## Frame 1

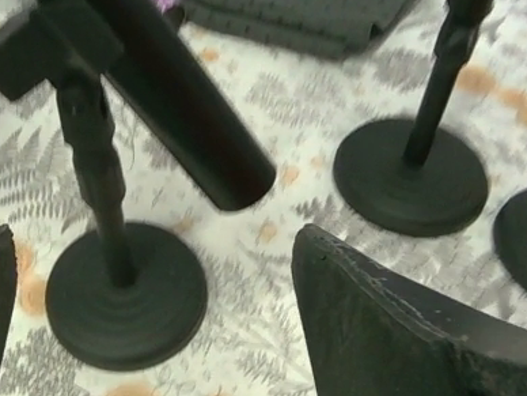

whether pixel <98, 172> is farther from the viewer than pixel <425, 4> no
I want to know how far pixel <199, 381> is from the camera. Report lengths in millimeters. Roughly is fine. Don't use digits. three hundred sixty-seven millimetres
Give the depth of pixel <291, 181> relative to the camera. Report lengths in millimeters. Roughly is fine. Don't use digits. four hundred seventy-two millimetres
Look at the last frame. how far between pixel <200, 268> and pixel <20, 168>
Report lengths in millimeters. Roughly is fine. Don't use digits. one hundred eighty-four millimetres
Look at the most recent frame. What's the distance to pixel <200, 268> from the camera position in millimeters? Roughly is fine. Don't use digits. four hundred four millimetres
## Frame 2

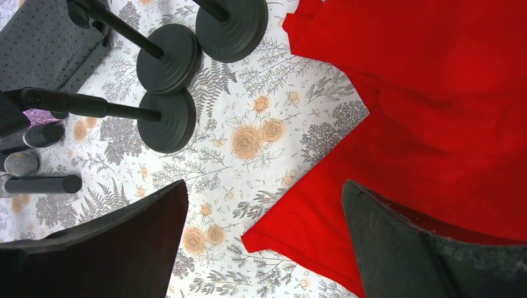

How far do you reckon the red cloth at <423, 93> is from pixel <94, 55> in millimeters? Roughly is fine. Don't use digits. five hundred eleven millimetres
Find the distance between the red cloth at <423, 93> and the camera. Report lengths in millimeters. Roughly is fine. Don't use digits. two hundred thirty-two millimetres
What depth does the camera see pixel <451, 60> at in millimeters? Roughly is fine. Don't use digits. one hundred ninety-seven millimetres
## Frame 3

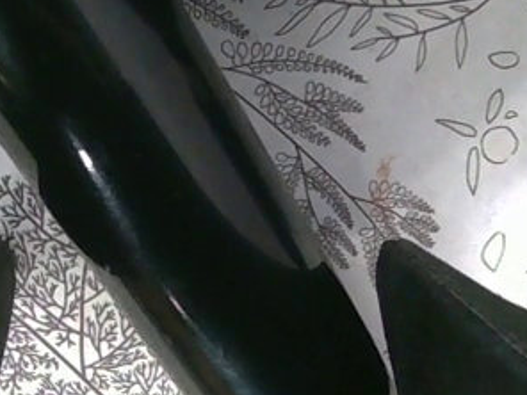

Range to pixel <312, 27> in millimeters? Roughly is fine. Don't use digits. one hundred forty-five millimetres
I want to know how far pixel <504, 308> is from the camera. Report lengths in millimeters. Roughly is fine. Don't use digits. one hundred eight millimetres
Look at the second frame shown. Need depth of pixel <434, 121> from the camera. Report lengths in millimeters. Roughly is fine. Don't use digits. two hundred forty millimetres
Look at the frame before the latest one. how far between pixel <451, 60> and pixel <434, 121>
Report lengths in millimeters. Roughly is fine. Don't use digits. sixty-one millimetres
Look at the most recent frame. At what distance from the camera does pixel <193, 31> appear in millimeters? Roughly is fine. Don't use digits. one hundred ten millimetres
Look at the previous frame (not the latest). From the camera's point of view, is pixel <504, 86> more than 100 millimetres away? yes
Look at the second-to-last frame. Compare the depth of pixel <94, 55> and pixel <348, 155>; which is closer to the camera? pixel <348, 155>
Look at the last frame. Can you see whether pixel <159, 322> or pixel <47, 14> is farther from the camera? pixel <159, 322>
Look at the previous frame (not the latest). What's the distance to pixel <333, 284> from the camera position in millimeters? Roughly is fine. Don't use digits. three hundred eighteen millimetres
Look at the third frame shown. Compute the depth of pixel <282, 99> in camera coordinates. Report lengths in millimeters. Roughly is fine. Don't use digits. one hundred forty-nine millimetres
